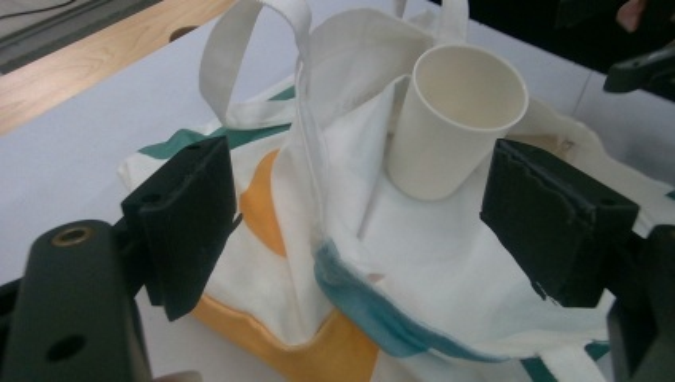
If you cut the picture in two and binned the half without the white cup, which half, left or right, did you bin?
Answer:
Left.
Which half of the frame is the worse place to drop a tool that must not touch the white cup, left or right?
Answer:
Right.
